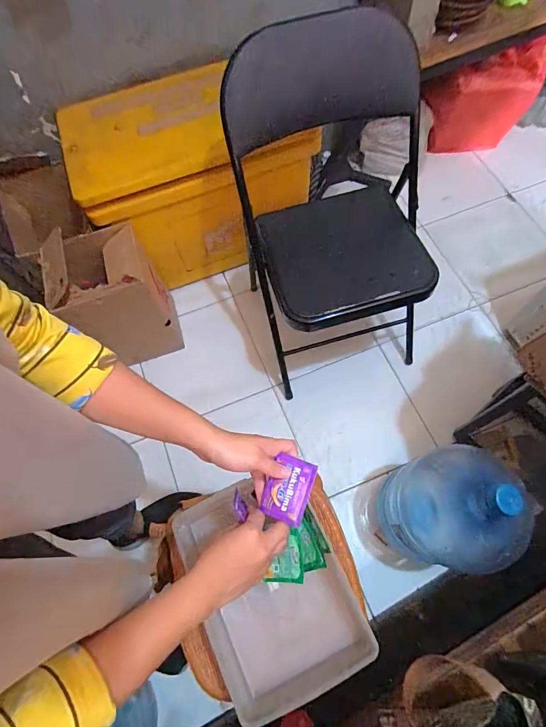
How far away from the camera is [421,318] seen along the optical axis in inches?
52.84

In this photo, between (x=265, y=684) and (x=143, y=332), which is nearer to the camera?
(x=265, y=684)

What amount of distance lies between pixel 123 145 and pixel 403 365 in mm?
1133

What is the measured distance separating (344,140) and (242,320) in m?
0.825

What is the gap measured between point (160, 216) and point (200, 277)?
30.6cm

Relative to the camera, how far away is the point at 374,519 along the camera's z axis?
3.457 feet

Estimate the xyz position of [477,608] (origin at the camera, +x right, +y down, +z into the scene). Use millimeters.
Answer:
(510, 615, 903)

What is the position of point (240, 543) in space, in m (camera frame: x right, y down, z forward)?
(-0.036, 0.204, 0.414)

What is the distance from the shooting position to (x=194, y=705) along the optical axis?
95.0cm

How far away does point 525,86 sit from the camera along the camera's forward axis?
1.306 metres

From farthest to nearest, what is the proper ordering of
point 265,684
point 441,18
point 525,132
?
point 525,132
point 441,18
point 265,684

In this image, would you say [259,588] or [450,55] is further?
[450,55]

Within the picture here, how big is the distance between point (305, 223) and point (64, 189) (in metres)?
0.792

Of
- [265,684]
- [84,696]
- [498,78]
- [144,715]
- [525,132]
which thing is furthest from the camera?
[525,132]

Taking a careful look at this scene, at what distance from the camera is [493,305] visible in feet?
4.380

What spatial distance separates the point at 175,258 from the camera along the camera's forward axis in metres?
1.296

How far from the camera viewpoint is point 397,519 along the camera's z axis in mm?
1011

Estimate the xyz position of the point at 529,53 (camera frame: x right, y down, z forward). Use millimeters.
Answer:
(795, -955, 1215)

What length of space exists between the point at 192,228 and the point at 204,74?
0.441 m

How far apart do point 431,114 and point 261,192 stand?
2.345ft

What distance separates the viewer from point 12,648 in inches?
10.04

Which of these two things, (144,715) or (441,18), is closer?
(144,715)

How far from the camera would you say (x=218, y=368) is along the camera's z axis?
133.3 cm
